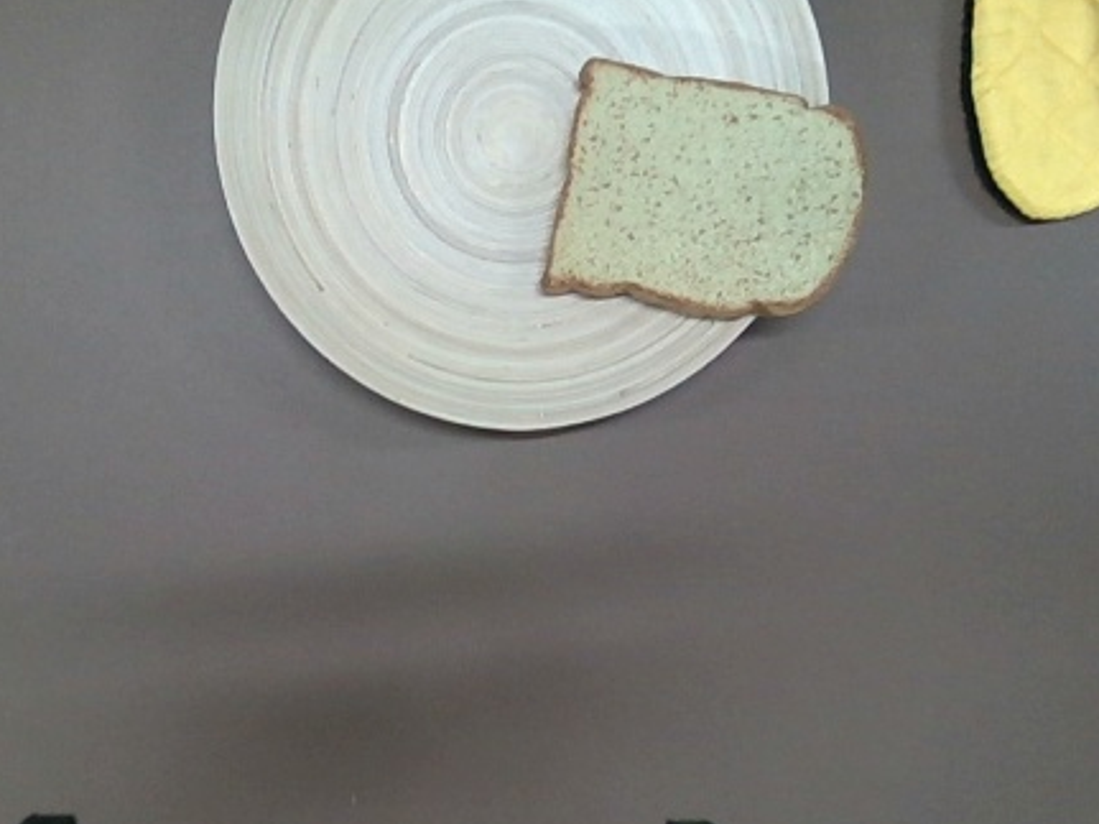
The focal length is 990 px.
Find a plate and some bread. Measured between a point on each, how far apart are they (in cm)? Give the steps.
Plate: at (422, 8), depth ≈ 49.8 cm
Bread: at (712, 197), depth ≈ 48.0 cm
Offset across the image ≈ 17.4 cm
Depth offset = 49.8 - 48.0 = 1.8 cm
Straight-line distance = √(offset across the image² + depth offset²) = √(17.4² + 1.8²) = 17.5 cm
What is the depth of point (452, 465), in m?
0.534
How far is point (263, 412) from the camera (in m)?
0.526
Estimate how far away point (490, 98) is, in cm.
50.9
